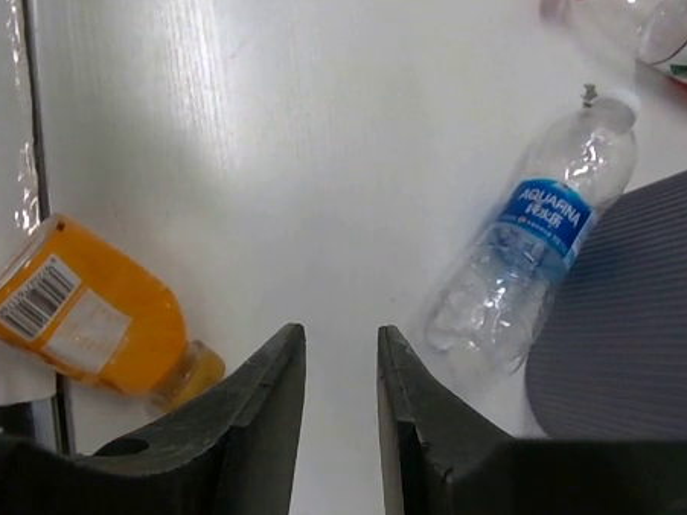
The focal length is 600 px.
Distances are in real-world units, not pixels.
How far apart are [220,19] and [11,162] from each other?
0.487ft

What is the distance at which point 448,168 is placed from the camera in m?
0.41

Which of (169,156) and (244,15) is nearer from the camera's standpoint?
(169,156)

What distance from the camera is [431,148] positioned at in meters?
0.41

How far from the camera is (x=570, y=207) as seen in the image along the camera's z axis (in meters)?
0.37

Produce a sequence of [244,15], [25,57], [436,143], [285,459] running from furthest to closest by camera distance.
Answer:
[436,143] > [244,15] > [25,57] > [285,459]

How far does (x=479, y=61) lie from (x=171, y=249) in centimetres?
25.5

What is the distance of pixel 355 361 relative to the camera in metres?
0.38

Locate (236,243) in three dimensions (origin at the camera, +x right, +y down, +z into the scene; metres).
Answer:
(-0.064, -0.009, 0.361)

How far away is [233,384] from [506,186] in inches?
14.11

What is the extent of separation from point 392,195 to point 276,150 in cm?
8.2

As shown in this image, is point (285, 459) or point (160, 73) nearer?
point (285, 459)

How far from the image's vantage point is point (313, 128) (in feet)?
1.26

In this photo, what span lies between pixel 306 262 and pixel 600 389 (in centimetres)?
19.0

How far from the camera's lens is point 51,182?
1.091 ft

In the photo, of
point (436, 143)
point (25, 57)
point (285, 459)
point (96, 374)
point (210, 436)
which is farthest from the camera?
point (436, 143)

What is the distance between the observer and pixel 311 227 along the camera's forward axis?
37.7cm

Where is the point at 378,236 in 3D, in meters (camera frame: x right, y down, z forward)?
(0.023, -0.013, 0.391)

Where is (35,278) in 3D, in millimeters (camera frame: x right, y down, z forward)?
(-132, 9, 259)

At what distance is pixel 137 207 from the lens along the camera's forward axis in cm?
34.6

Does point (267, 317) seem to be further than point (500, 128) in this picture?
No

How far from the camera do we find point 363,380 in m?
0.38

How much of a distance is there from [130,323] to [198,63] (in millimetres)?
170
